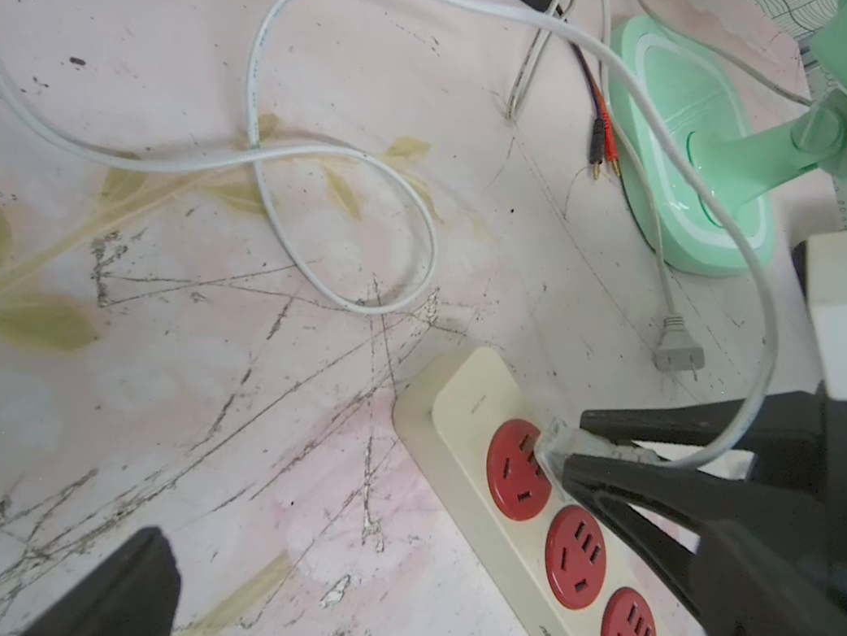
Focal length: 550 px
Where's the plug @ <678, 351> relative to the claw, left or right?
[a] right [b] left
a

how much further does the gripper need to advance to be level with the plug @ <678, 351>
[a] 143 millimetres [b] 219 millimetres
b

In this image, is the power strip @ <466, 426> less than 290 millimetres from the tips of the fingers?
[a] No [b] Yes
b

